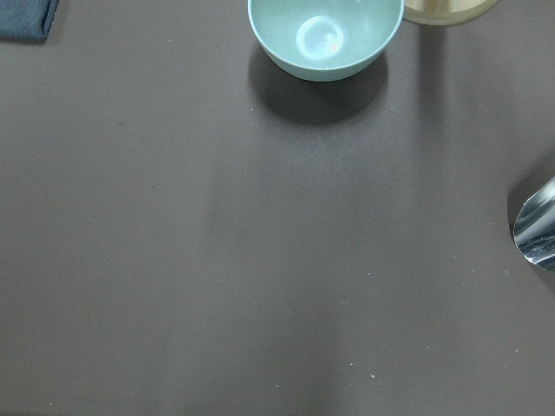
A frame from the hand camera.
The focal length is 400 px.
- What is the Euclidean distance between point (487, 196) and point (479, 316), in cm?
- Approx. 10.5 cm
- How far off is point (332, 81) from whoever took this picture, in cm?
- Approx. 39.0 cm
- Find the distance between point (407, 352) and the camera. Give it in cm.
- Approx. 33.2 cm
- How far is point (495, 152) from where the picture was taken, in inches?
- Approx. 14.3 in
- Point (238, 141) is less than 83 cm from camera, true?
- Yes
